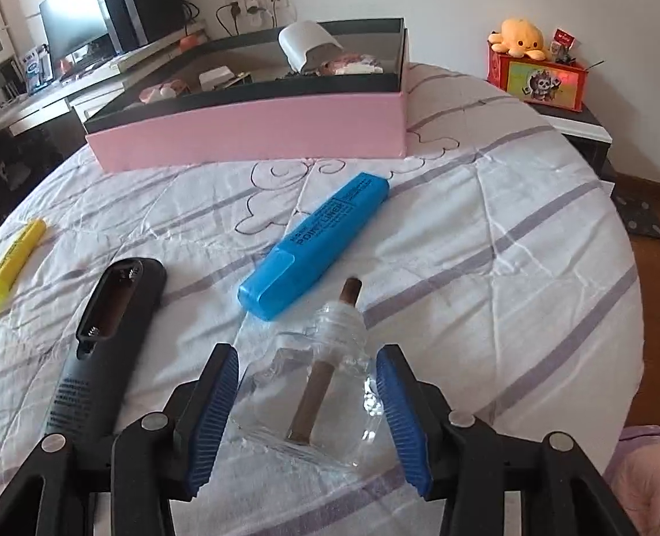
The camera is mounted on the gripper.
[INFO] closer to viewer the black remote at (109, 337) vs the white cloth at (484, 239): the black remote
[INFO] estimated depth of the blue highlighter at (317, 245): 6.4 in
[INFO] measured distance the black remote at (109, 337) to the white cloth at (484, 239): 7.3 in
[INFO] measured distance the blue highlighter at (317, 245) to point (246, 203): 3.0 in
[INFO] point (589, 368) z distance from camera: 4.4 in
[INFO] point (204, 204) distance to camera: 8.7 in
[INFO] point (246, 203) depth value: 8.4 in
[INFO] closest between point (413, 393) and point (175, 111): point (413, 393)
